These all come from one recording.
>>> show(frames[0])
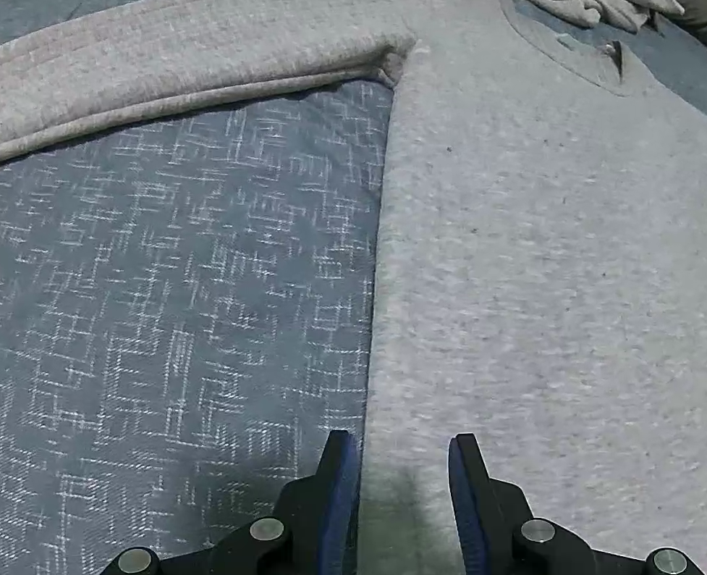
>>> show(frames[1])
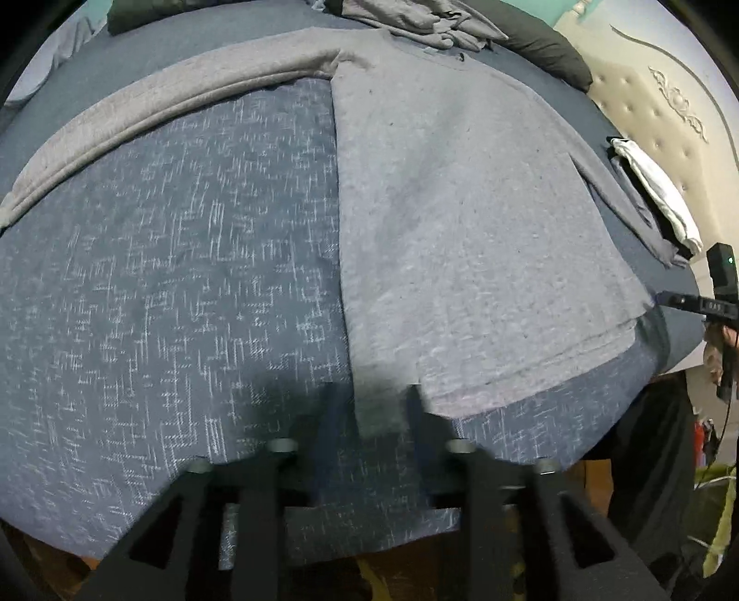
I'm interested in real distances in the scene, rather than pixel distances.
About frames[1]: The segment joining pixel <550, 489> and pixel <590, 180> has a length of 0.61 m.
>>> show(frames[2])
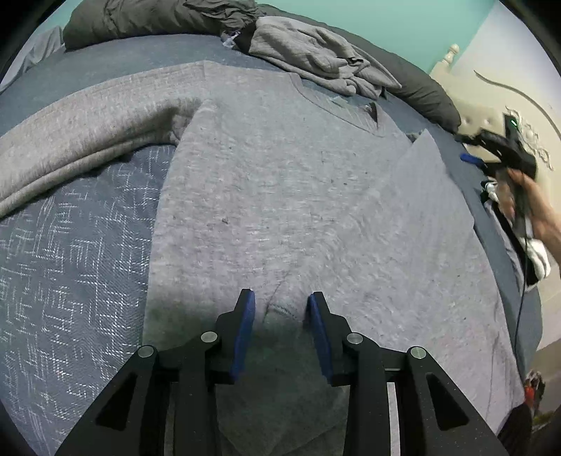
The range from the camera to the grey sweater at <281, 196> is 0.14 m.
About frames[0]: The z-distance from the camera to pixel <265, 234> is 0.22 m.
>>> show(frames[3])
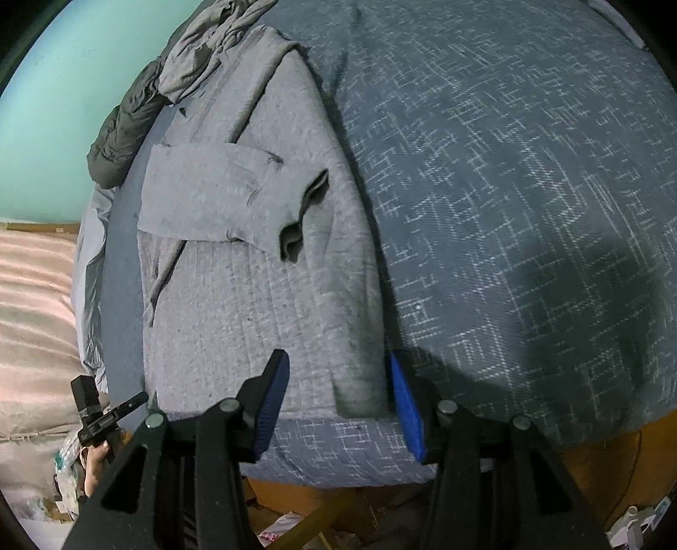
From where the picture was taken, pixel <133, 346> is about 0.45 m away.
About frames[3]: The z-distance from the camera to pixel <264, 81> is 0.23 m.
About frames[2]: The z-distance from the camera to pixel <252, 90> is 0.21 m.
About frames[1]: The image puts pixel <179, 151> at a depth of 0.19 m.
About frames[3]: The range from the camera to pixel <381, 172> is 0.15 m.
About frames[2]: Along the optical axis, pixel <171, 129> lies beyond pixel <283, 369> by 0.03 m.
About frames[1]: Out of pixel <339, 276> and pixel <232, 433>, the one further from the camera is pixel <339, 276>.
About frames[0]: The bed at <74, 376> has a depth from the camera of 0.16 m.
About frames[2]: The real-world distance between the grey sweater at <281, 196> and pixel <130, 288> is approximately 0.11 m.
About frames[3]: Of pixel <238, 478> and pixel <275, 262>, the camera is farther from pixel <275, 262>.
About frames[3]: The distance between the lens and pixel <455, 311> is 0.11 m.
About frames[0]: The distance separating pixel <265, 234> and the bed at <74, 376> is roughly 0.12 m.
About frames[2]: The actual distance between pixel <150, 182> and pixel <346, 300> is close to 0.14 m.
